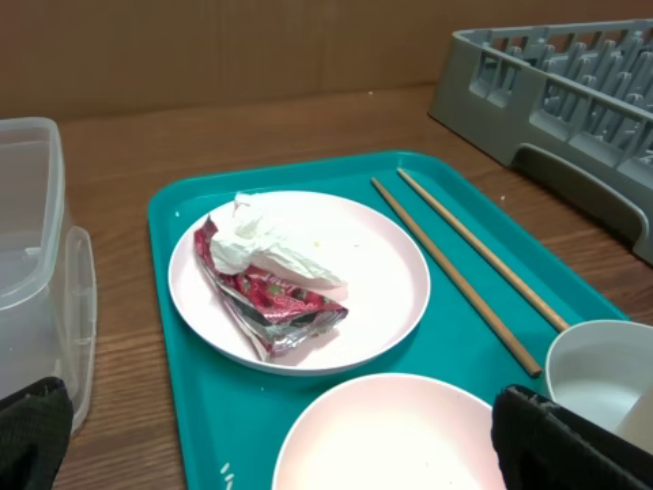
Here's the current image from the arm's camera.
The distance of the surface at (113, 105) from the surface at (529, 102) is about 484 mm.
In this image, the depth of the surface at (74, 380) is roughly 227 mm.
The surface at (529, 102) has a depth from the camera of 480 mm.
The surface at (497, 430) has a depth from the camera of 99 mm.
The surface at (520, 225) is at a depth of 429 mm.
